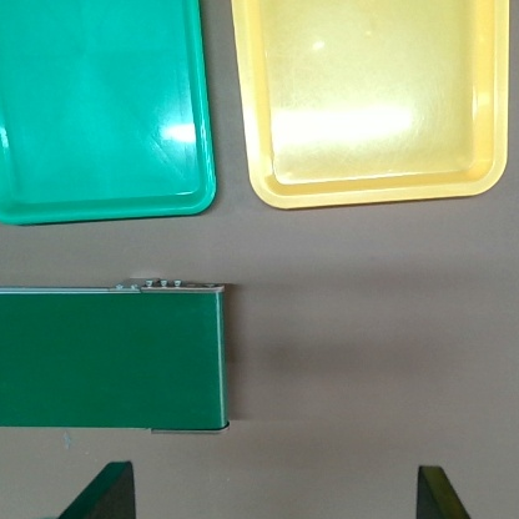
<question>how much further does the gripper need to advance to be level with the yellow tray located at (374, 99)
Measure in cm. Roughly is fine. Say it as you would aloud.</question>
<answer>Thirty-seven centimetres</answer>
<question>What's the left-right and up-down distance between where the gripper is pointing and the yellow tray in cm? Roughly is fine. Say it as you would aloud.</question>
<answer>Right eight centimetres, then up twenty-three centimetres</answer>
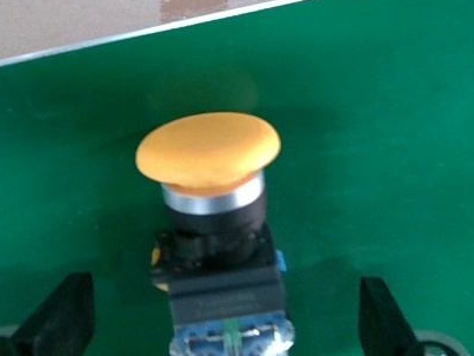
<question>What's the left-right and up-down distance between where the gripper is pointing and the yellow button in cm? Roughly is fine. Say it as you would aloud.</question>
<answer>Left zero centimetres, then up six centimetres</answer>
